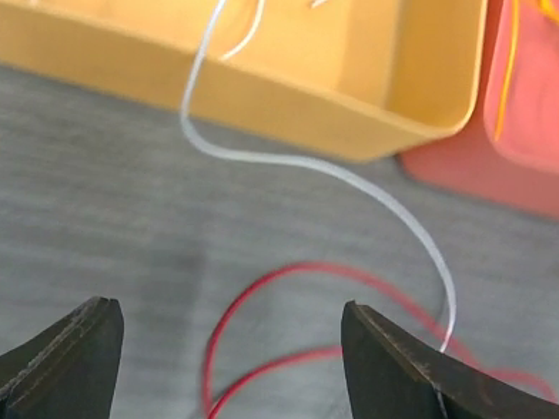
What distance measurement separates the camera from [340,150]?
0.223 meters

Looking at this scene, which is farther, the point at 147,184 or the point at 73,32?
the point at 147,184

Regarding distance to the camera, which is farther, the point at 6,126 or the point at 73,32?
the point at 6,126

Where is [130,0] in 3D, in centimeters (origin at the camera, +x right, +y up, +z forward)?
(-5.7, 7.9, 21.4)

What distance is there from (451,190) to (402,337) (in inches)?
5.98

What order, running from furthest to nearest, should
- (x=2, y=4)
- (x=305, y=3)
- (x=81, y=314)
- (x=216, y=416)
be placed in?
(x=305, y=3)
(x=216, y=416)
(x=2, y=4)
(x=81, y=314)

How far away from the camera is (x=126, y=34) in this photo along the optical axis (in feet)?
0.508

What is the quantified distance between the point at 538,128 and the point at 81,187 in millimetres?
206

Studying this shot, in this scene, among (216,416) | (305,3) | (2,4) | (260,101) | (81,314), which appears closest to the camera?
(81,314)

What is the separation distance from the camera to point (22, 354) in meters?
0.099

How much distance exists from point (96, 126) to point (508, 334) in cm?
19.9

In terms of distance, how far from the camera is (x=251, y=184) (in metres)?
0.224

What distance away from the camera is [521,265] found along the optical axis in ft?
0.860

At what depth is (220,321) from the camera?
21.3 cm

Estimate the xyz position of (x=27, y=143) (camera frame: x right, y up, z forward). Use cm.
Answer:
(-9.1, 2.4, 19.8)

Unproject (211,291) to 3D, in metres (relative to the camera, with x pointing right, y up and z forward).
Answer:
(-0.026, -0.032, 0.214)

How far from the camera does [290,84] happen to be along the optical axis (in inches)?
6.66

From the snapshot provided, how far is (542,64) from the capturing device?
0.902 feet

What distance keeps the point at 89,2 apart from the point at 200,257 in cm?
10.4

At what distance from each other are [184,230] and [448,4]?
129mm

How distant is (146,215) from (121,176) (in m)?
0.017

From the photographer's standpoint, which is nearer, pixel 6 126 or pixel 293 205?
pixel 6 126

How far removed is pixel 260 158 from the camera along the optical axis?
22.6cm
